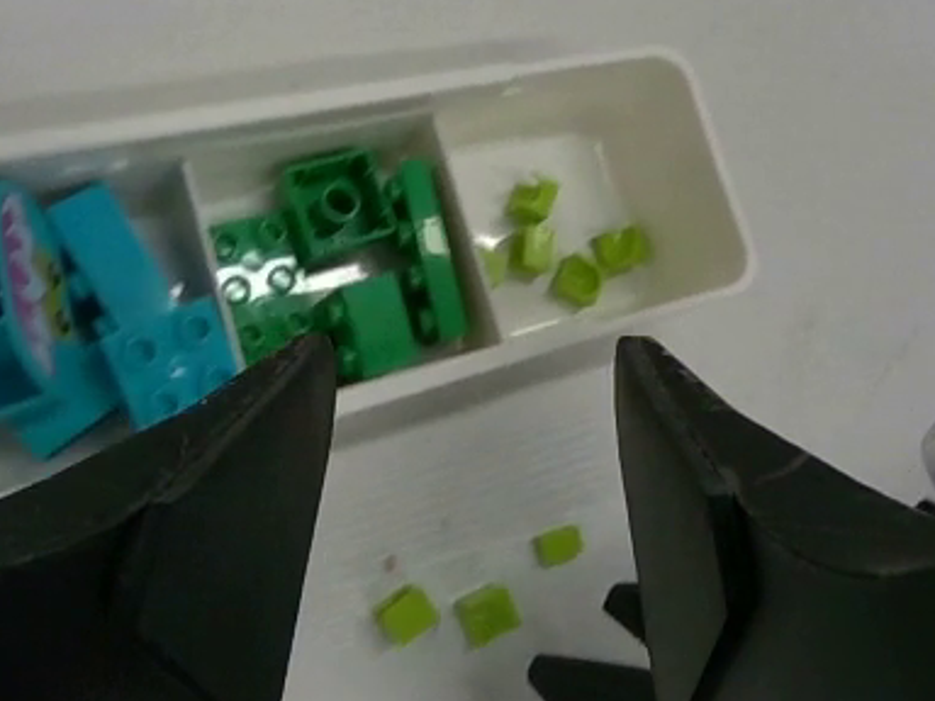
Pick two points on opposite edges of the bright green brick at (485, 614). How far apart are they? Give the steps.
Actual span ≈ 2.0 cm
Opposite edges: (460, 627), (512, 601)
Span in the image = sqrt((512 - 460)^2 + (627 - 601)^2) = 58 px
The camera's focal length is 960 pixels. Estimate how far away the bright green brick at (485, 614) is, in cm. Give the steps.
Depth = focal length * actual span / span in the image = 960 * 2.0 / 58 = 33.1 cm
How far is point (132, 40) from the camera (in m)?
0.338
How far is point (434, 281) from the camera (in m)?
0.324
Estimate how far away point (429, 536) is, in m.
0.340
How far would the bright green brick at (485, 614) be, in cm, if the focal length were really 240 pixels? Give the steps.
Depth = focal length * actual span / span in the image = 240 * 2.0 / 58 = 8.3 cm
